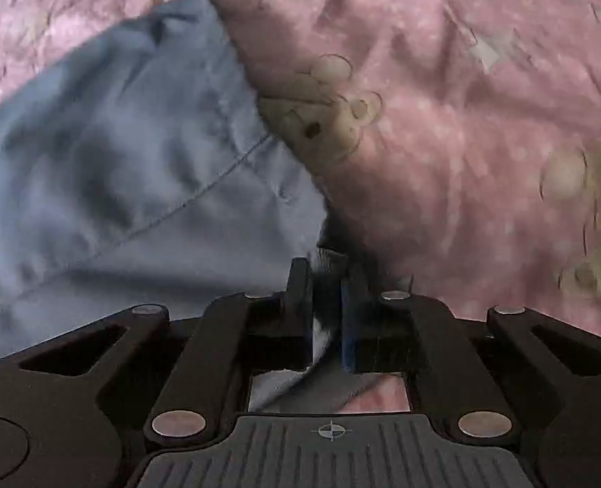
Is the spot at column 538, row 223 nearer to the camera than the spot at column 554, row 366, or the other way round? The spot at column 554, row 366
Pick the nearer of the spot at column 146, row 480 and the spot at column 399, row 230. The spot at column 146, row 480
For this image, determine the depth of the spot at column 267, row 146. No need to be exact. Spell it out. One hundred seventy-two millimetres
